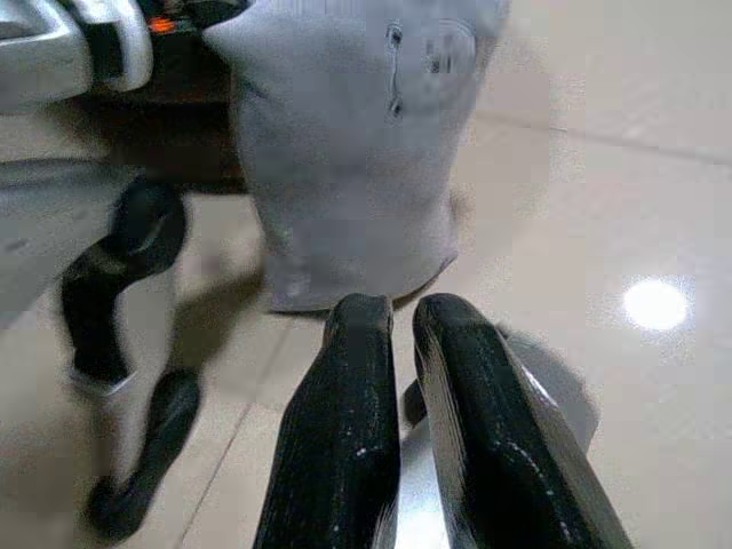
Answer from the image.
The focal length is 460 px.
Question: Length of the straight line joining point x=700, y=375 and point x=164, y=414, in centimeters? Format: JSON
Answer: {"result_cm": 65.0}

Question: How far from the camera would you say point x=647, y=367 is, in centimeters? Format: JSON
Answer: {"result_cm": 55.9}

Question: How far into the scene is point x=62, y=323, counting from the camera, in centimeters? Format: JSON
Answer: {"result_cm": 43.8}

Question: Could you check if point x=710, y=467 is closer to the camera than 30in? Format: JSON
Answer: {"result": true}

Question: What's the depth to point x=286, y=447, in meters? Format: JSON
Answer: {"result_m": 0.061}

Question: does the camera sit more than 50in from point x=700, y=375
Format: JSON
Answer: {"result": false}

